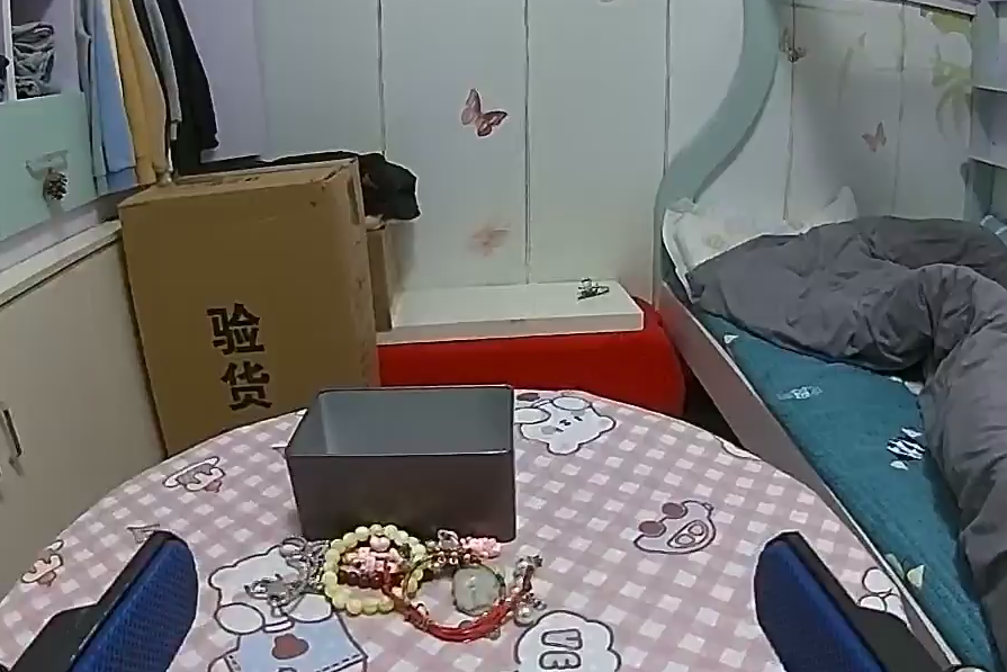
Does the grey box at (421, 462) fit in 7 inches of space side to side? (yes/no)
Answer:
Yes.
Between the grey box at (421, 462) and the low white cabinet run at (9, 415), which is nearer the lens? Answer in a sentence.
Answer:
Measured from the camera, the closer of the low white cabinet run at (9, 415) and the grey box at (421, 462) is the grey box.
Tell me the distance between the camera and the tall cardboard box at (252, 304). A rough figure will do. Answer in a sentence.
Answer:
From where the picture was taken, the tall cardboard box at (252, 304) is about 50 inches away.
